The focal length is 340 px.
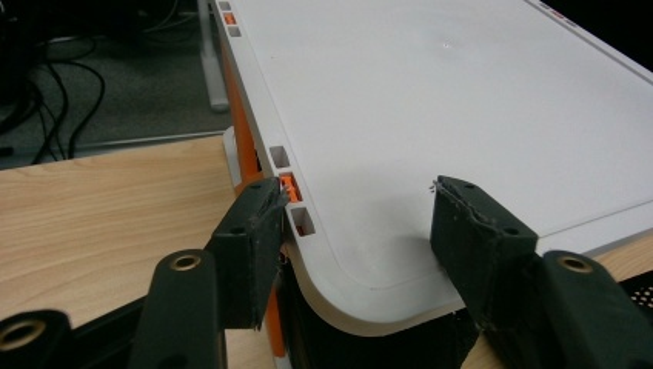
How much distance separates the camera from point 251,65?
0.144 metres

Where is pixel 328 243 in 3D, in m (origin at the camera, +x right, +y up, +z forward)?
(0.001, -0.017, 0.096)

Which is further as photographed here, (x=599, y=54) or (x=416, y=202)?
(x=599, y=54)

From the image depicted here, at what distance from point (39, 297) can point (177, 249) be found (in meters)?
0.092

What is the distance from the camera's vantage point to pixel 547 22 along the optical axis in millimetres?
236

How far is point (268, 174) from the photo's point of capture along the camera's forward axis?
0.369 feet

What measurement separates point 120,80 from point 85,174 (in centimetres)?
130.8

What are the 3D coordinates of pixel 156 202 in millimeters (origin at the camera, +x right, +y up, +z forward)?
(-149, -15, 292)

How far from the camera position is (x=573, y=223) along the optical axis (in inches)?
4.63

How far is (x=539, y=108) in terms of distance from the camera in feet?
0.538

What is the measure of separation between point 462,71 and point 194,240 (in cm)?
23.2

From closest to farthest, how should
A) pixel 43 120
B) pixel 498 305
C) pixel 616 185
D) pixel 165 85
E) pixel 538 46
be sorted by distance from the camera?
pixel 498 305, pixel 616 185, pixel 538 46, pixel 43 120, pixel 165 85

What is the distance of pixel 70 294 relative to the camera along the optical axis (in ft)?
0.773

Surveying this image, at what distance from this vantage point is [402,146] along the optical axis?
0.131m

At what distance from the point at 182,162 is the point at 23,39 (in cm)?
146.9

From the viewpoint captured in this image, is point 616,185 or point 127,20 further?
point 127,20

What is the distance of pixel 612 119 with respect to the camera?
16.7 cm
